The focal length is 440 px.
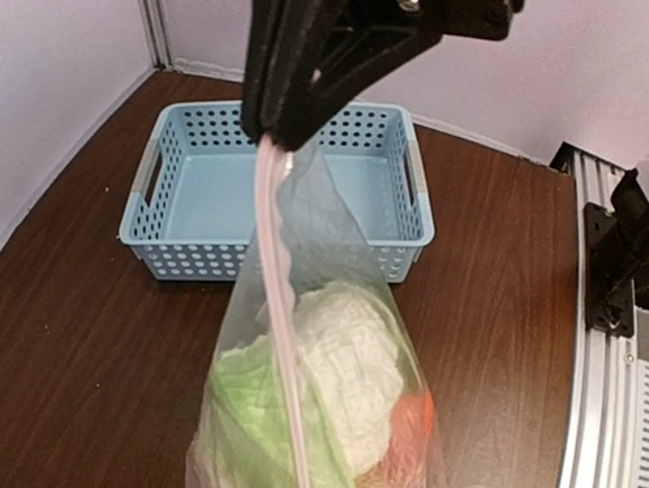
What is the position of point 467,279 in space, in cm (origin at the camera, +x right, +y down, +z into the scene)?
(15.8, 3.8, 46.8)

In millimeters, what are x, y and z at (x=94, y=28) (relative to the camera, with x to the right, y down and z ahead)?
(-343, -332, 548)

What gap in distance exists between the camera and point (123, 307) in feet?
1.413

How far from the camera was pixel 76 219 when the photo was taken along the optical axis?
0.497 meters

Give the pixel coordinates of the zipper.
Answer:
(286, 347)

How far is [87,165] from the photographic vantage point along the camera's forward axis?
554 millimetres

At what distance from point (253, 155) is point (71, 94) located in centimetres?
30.2

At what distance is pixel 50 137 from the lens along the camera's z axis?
1.767 ft

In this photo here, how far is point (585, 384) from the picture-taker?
1.302 ft

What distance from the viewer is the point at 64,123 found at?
0.560m

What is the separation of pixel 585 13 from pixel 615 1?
4.5 centimetres

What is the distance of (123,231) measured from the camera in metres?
0.386

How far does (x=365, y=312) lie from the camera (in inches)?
6.88

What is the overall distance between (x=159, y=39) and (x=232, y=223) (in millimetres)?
428

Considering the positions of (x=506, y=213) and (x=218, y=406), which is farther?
(x=506, y=213)

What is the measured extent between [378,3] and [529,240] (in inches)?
17.87

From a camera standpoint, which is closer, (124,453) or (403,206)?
(124,453)
